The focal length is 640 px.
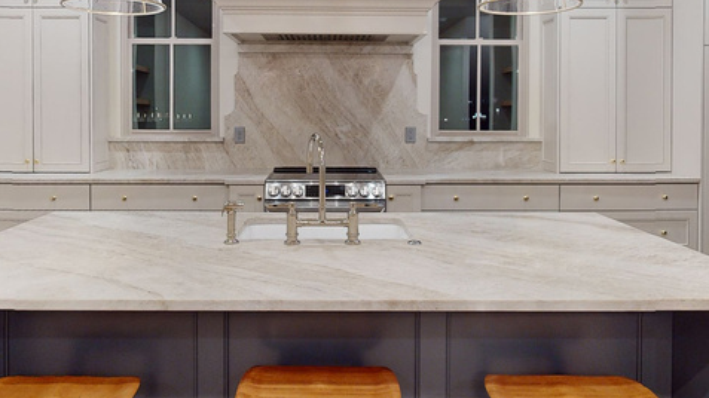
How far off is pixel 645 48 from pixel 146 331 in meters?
3.41

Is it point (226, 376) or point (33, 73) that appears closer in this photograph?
point (226, 376)

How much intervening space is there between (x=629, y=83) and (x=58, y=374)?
348cm

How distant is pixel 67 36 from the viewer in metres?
3.71

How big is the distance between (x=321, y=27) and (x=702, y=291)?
2352mm

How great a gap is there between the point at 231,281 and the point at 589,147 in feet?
9.98

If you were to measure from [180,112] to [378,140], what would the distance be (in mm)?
1345

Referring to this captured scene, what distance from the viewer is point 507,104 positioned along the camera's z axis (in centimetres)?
430

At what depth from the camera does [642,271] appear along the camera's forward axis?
5.32 ft

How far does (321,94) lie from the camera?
160 inches

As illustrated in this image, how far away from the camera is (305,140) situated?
411 centimetres

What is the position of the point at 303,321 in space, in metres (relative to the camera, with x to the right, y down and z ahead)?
(-0.14, 0.32, 1.78)

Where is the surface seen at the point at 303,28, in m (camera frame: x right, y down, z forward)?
(-0.27, -0.91, 3.31)

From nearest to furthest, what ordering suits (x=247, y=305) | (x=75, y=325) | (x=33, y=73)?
(x=247, y=305) → (x=75, y=325) → (x=33, y=73)

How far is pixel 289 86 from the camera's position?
406 centimetres

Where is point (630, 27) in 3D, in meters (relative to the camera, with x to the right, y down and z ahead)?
(1.68, -1.06, 3.88)

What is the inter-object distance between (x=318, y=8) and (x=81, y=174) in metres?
1.75

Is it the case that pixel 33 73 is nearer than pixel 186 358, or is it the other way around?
pixel 186 358

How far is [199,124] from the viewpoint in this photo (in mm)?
4265

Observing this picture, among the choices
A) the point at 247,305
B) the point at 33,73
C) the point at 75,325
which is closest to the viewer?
the point at 247,305

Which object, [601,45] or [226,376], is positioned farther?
[601,45]

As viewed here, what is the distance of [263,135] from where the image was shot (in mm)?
4109

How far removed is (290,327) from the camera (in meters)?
1.79
